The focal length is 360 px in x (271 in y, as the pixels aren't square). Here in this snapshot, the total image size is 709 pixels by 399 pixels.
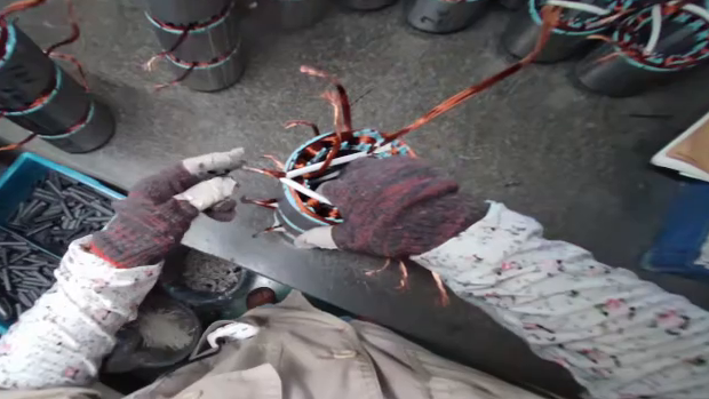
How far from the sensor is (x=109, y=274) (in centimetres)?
22.8

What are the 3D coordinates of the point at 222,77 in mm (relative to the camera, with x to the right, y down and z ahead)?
(-202, -249, 562)

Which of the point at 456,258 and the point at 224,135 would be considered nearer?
the point at 456,258

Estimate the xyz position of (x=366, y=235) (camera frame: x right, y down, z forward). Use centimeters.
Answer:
(0.8, 3.6, 28.2)

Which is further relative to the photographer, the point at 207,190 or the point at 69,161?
the point at 69,161

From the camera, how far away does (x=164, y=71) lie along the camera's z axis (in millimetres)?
581

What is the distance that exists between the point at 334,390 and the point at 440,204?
18.4 centimetres

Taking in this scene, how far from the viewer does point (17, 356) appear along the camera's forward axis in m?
0.187

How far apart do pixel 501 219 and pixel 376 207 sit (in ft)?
0.256

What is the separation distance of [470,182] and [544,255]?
36.1 centimetres

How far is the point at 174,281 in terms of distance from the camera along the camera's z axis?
97.5 cm

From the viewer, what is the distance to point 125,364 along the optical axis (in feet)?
2.625

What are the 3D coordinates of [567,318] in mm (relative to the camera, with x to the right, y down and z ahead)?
(128, 101, 262)

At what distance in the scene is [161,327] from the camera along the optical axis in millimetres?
940

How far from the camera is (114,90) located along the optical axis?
55.9cm

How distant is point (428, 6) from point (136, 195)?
59.3 centimetres

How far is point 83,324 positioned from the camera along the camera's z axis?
0.218 metres

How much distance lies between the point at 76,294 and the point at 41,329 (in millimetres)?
44

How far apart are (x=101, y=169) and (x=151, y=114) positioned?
14.8 cm

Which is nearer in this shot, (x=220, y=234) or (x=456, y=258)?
(x=456, y=258)

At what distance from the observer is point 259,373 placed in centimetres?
21.6
